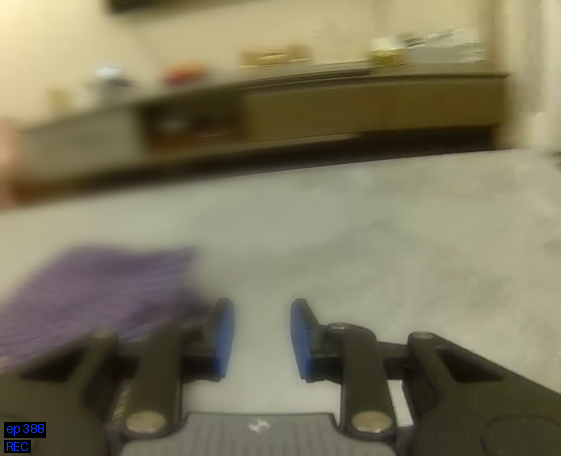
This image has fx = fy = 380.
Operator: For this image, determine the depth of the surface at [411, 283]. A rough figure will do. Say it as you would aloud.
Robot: twenty-seven centimetres
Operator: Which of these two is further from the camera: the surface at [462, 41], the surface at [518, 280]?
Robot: the surface at [462, 41]
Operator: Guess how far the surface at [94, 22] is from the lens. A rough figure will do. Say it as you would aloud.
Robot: one hundred fifty-five centimetres
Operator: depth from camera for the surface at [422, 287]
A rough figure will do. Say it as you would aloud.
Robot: twenty-six centimetres
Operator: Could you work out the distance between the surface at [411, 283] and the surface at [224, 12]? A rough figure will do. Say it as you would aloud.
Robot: one hundred sixty-nine centimetres
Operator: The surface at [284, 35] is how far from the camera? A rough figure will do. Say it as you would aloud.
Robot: one hundred sixty-one centimetres
